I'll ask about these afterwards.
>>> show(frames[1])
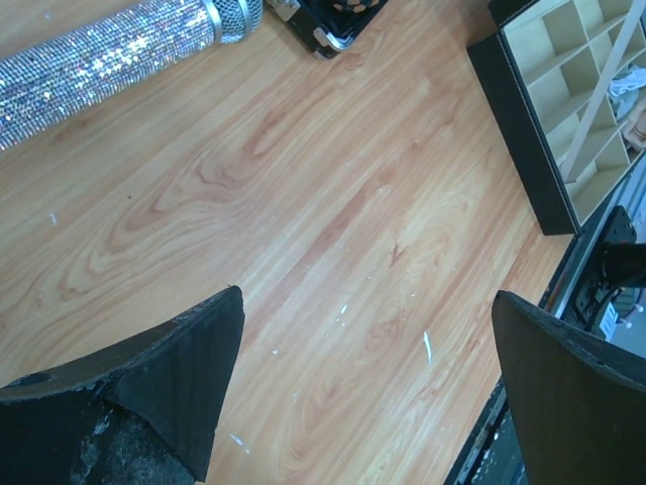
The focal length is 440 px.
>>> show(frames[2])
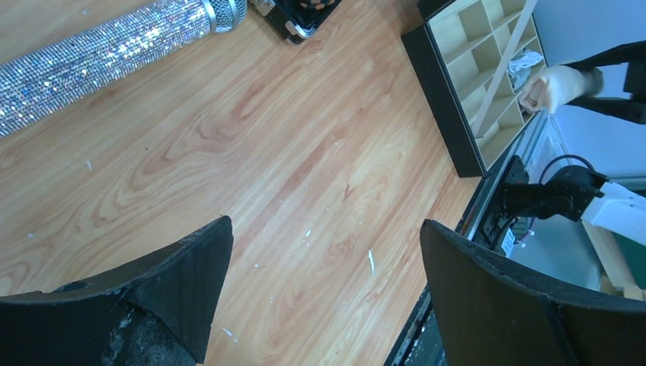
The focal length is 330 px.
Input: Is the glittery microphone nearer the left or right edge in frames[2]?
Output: left
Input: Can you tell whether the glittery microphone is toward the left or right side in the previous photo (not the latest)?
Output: left
